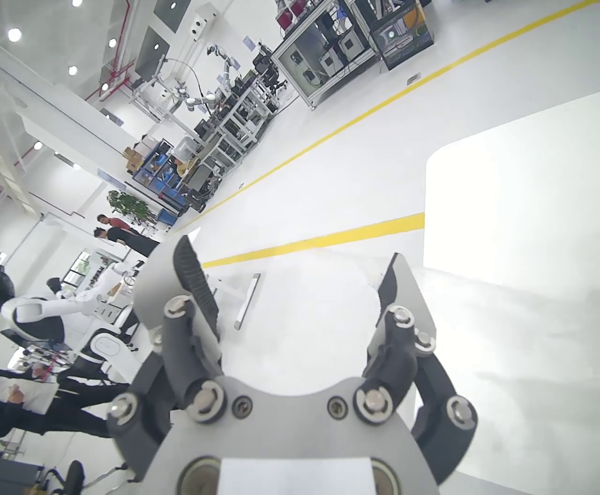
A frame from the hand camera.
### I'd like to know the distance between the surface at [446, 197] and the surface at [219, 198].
4.42 m

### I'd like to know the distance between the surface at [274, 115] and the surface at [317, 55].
2.08 m

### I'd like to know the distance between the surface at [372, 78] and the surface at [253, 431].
3.25 m

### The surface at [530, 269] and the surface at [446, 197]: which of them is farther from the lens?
the surface at [446, 197]

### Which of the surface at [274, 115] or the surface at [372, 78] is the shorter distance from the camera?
the surface at [372, 78]

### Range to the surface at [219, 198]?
4.39 m

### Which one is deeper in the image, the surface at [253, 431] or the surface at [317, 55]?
the surface at [317, 55]

